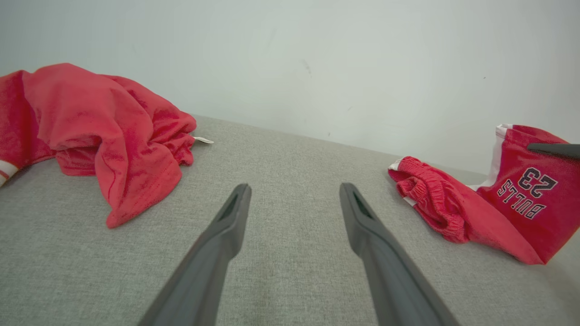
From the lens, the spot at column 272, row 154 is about 31 centimetres away.
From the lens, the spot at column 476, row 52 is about 61 centimetres away.
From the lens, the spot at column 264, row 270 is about 17 centimetres away.
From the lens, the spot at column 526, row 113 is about 75 centimetres away.
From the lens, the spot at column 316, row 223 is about 22 centimetres away.
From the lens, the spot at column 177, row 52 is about 53 centimetres away.
